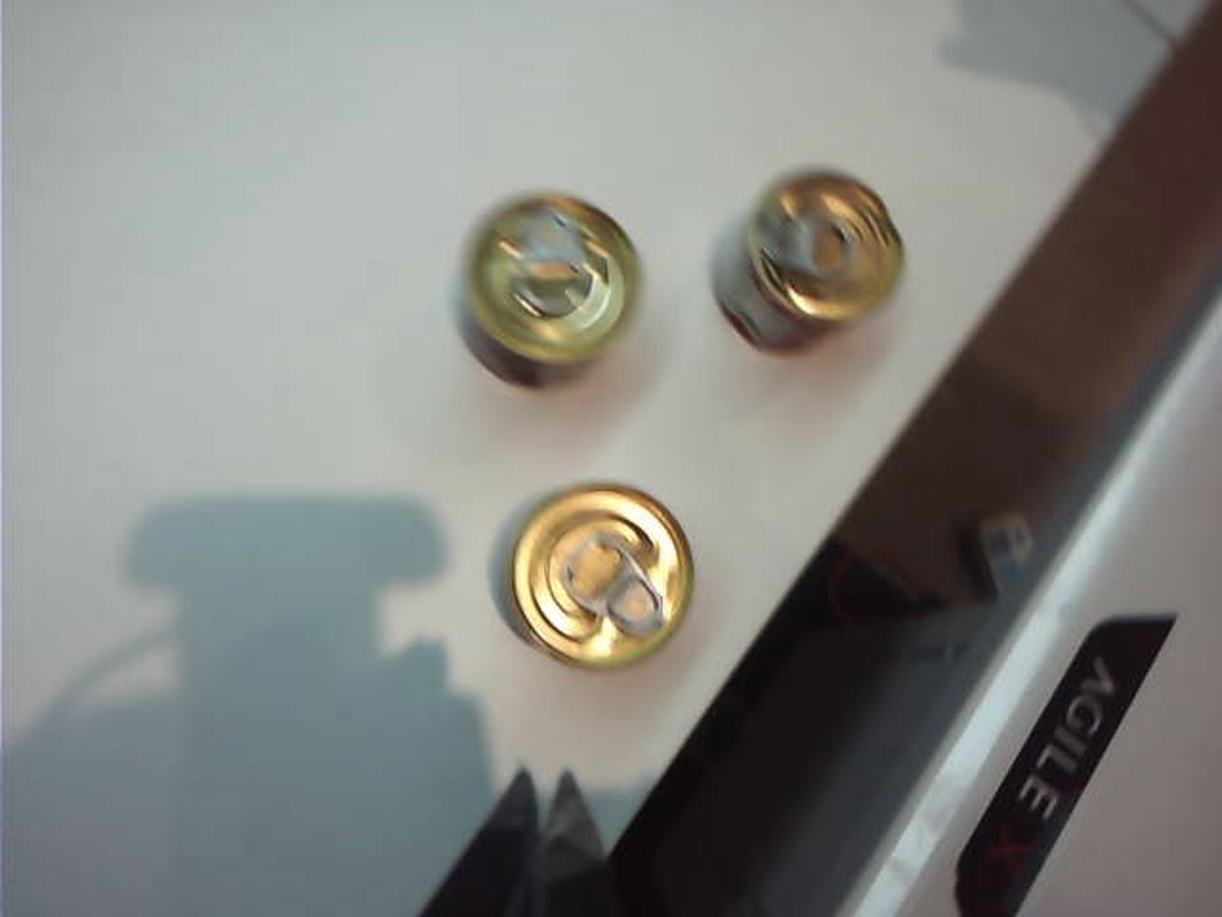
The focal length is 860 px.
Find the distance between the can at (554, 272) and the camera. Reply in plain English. The camera sees the can at (554, 272) at a depth of 25.9 centimeters.
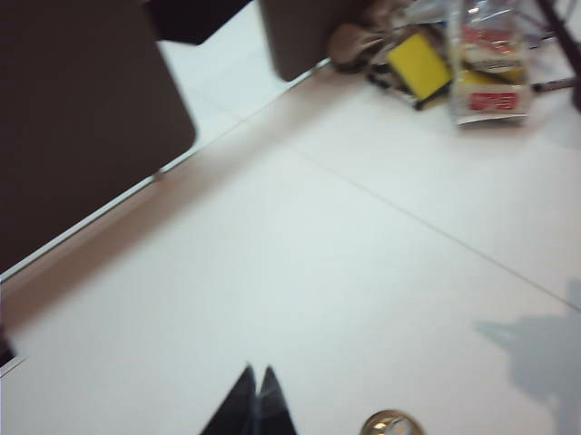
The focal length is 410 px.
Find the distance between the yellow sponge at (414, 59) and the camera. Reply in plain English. The camera sees the yellow sponge at (414, 59) at a depth of 74.1 centimeters.
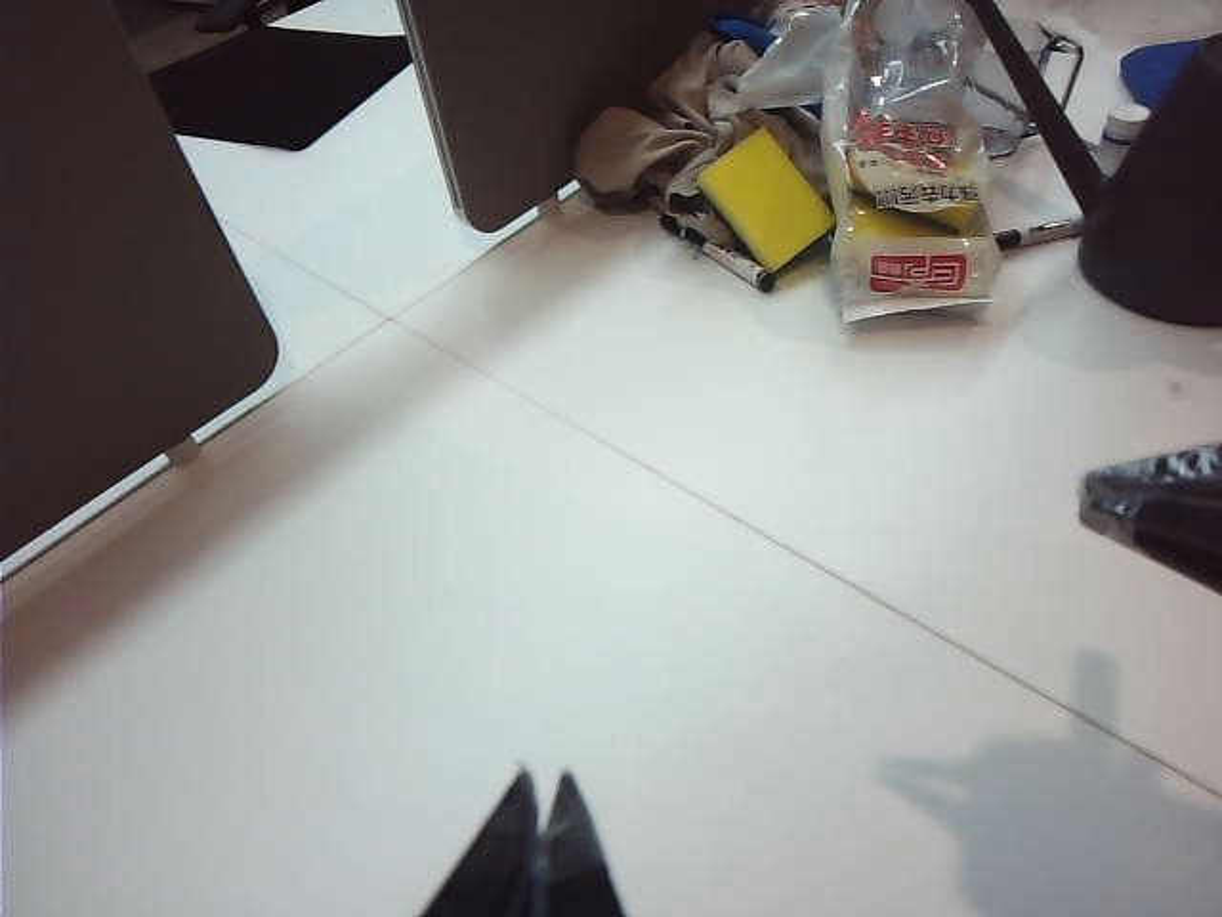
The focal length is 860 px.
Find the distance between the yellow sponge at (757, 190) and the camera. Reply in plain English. The camera sees the yellow sponge at (757, 190) at a depth of 73.3 centimeters.
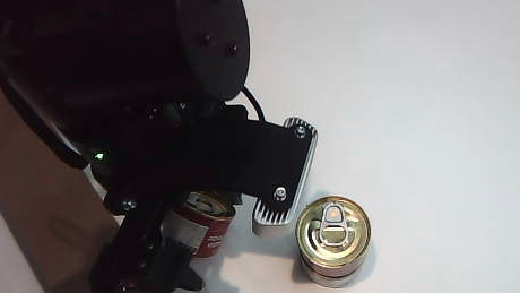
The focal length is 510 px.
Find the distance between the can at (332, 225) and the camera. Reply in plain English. The camera sees the can at (332, 225) at a depth of 36.8 centimeters.
